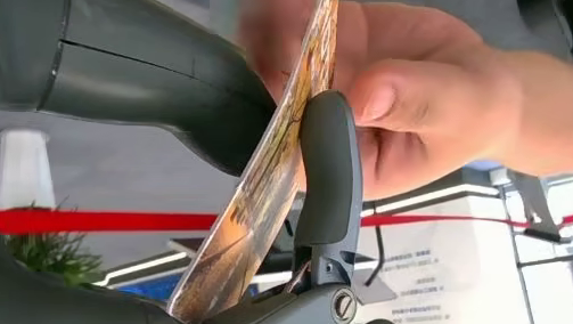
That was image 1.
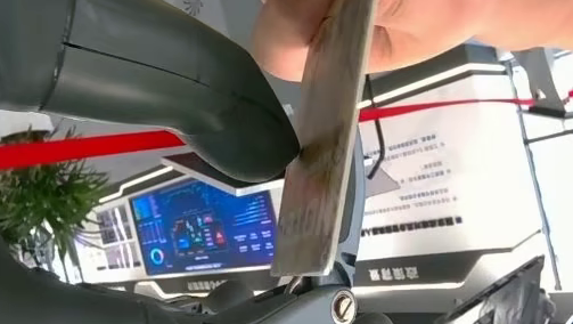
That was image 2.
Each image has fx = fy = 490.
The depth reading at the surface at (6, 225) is 2.41 m.
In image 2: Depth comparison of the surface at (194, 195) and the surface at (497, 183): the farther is the surface at (194, 195).
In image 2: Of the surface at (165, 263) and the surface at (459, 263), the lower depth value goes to the surface at (459, 263).
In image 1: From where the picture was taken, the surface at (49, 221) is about 1.02 m away.
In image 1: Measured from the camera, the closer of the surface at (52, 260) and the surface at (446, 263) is the surface at (52, 260).
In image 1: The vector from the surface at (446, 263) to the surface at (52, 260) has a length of 3.48 m.
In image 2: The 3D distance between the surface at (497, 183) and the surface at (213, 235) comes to 3.50 m.
